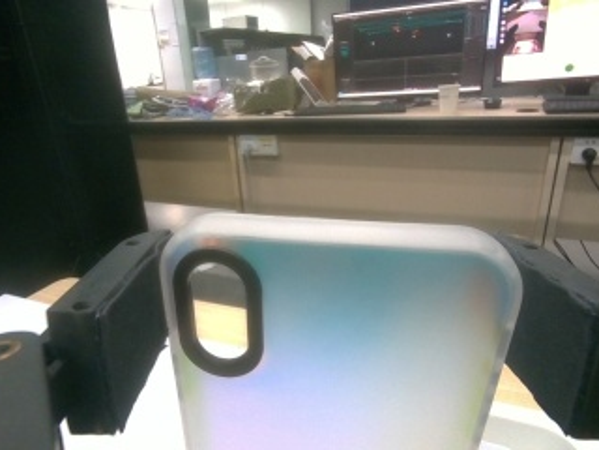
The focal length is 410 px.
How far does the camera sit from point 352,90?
1867 millimetres

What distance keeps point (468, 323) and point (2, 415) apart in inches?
2.99

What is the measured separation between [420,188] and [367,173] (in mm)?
209

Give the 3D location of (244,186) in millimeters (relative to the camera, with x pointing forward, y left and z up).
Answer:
(1823, 249, 172)

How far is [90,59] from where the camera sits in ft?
4.23

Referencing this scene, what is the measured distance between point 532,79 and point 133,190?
63.41 inches

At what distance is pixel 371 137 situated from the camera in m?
1.57

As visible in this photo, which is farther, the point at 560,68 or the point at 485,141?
the point at 560,68

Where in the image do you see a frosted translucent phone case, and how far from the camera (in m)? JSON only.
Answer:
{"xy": [339, 338], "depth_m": 0.081}

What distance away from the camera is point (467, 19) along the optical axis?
5.373 feet

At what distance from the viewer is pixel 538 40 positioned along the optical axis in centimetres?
160.2

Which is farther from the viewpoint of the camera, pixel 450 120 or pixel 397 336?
pixel 450 120

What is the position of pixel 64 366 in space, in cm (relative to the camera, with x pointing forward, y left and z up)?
(6.8, 4.1, -2.4)

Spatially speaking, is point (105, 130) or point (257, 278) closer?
point (257, 278)

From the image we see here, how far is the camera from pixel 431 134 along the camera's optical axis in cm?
137.3

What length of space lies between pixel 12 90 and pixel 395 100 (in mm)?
1469

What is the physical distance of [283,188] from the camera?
5.804 feet

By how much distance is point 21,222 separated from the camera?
4.413 ft
